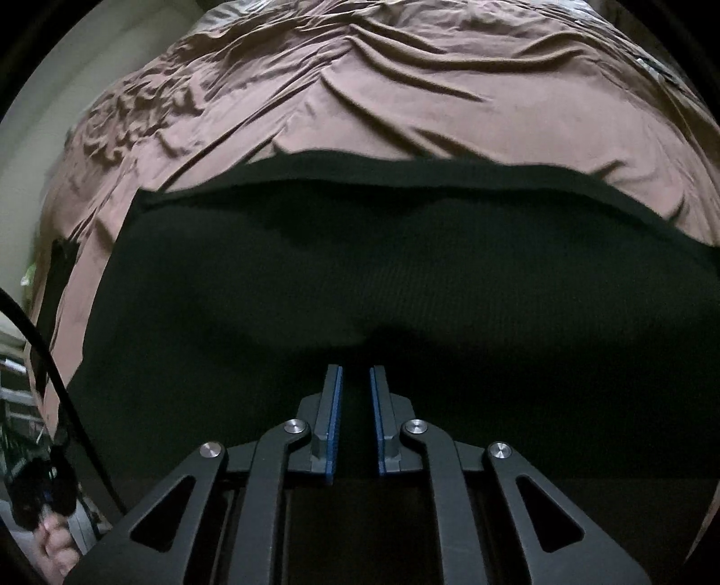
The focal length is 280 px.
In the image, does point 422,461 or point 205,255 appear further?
point 205,255

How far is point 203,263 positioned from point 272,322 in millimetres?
66

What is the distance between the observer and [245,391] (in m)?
0.13

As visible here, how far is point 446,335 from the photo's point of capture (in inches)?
4.49

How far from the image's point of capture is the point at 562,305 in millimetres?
102

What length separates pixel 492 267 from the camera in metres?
0.12

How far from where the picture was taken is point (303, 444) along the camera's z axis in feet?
0.28

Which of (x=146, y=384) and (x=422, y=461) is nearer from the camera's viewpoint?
(x=422, y=461)

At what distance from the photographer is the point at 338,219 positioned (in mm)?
151

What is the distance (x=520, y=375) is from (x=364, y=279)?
8.4 centimetres

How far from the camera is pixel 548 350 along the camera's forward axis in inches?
3.93

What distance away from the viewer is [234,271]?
0.500ft

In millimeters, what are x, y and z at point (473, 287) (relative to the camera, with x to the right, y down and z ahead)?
(52, -9, 119)

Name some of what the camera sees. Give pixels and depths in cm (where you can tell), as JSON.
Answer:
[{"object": "brown bedsheet", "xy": [382, 90]}, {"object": "black knit garment", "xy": [360, 252], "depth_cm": 14.2}, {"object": "black cable", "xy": [45, 360]}]

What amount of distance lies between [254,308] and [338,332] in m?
0.05

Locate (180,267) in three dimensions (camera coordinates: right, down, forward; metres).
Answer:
(-0.116, -0.026, 0.161)

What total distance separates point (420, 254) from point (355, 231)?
3.7 centimetres

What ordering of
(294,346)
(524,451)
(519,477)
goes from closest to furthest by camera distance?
(519,477), (524,451), (294,346)
